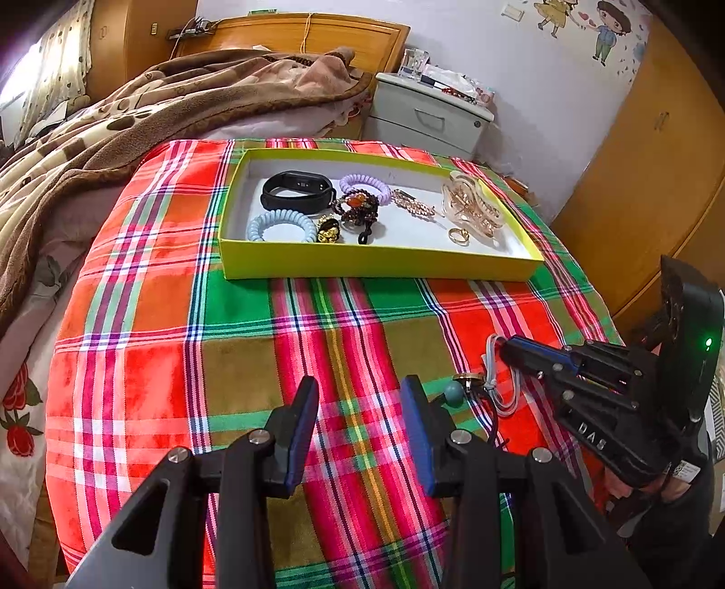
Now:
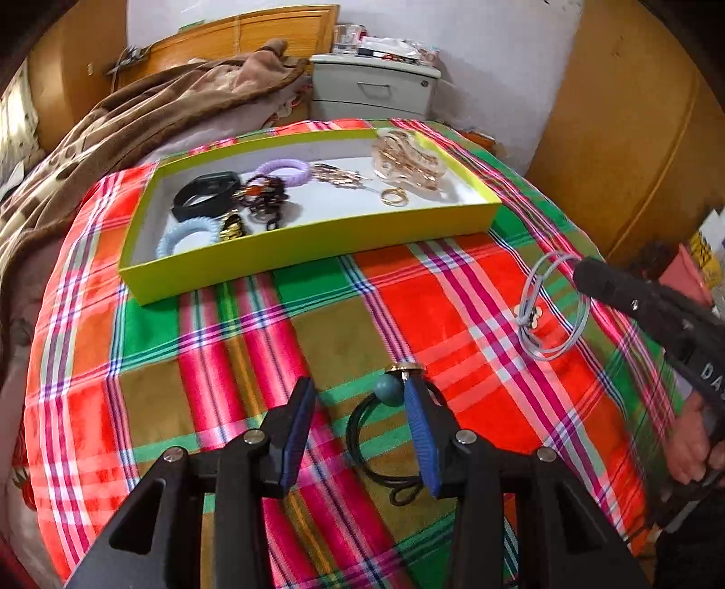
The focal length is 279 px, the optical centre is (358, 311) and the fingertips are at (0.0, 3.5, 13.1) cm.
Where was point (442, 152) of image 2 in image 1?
[499, 204]
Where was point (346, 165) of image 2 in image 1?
[421, 197]
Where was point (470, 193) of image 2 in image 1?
[518, 246]
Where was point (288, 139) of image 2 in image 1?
[369, 159]
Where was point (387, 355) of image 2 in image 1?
[453, 367]
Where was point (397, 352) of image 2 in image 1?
[460, 366]
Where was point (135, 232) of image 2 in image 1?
[230, 207]
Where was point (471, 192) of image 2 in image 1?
[520, 246]
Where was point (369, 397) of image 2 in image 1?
[440, 397]
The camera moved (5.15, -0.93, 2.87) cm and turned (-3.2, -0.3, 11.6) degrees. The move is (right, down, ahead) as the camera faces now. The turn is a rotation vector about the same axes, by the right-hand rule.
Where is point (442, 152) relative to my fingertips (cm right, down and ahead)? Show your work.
Same point in image 1: (499, 204)
Lens distortion: too large to triangulate
Depth by eye ≈ 23.6 cm
Right of the camera ≈ 8.3 cm
Down from the camera ≈ -15.8 cm
From the fingertips = (right, down, depth) - fingertips = (8.3, -15.8, 23.6) - (0.0, 3.5, 13.1) = (8.3, -19.3, 10.5) cm
Between the fingers? no
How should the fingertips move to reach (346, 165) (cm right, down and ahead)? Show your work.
Same point in image 1: (421, 197)
Lens distortion: too large to triangulate
Depth by eye ≈ 25.2 cm
Right of the camera ≈ -1.2 cm
Down from the camera ≈ -14.7 cm
From the fingertips = (right, down, depth) - fingertips = (-1.2, -14.7, 25.2) - (0.0, 3.5, 13.1) = (-1.2, -18.2, 12.1) cm
Between the fingers? no
